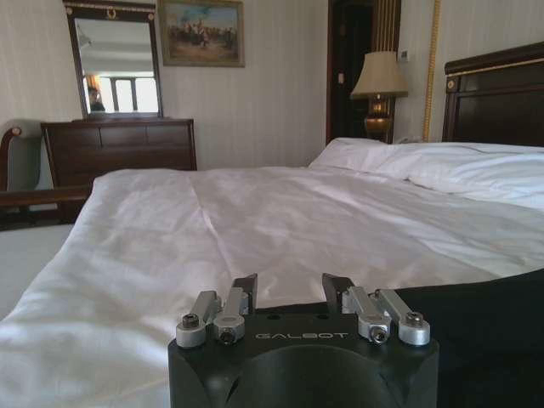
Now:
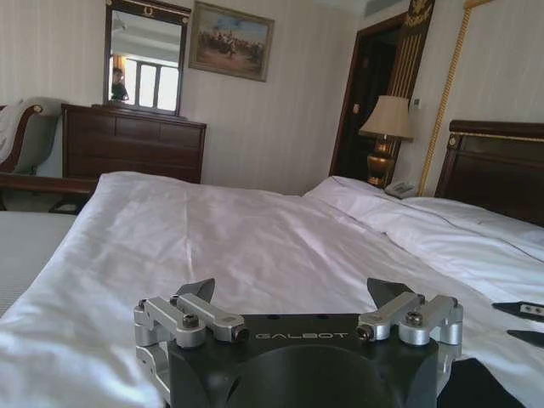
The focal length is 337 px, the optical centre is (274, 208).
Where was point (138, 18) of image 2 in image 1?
[101, 24]
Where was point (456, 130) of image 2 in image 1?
[453, 71]
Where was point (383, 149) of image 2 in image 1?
[379, 108]
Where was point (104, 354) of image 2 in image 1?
[135, 324]
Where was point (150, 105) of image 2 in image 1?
[132, 111]
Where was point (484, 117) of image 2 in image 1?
[479, 52]
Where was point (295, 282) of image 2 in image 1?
[334, 228]
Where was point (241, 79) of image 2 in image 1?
[220, 68]
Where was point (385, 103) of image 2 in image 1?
[372, 60]
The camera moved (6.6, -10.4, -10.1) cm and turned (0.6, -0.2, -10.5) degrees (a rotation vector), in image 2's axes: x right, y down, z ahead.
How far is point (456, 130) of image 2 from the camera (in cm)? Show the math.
Same point in image 1: (453, 71)
Lens distortion: small
With the camera's turn undone = (453, 71) rotated by (-0.6, 0.2, 10.5) degrees = (475, 110)
Shift in y = 110 - 130 = -20 px
Pixels from centre = 110 - 208 = -98 px
Depth = (focal length * move down - pixels from centre * move ahead) / shift = (337 * (-10.4) - (-98) * (-10.1)) / (-20) = (-3504.8 - 989.8) / (-20) = -4494.6 / (-20) = 224.7 cm
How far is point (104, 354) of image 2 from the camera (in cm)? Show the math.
Same point in image 1: (135, 324)
Lens distortion: small
With the camera's turn undone = (135, 324) rotated by (-0.6, 0.2, 10.5) degrees = (117, 300)
Shift in y = 300 - 354 = -54 px
Pixels from centre = 300 - 208 = 92 px
Depth = (focal length * move down - pixels from centre * move ahead) / shift = (337 * (-10.4) - 92 * (-10.1)) / (-54) = (-3504.8 - (-929.2)) / (-54) = -2575.6 / (-54) = 47.7 cm
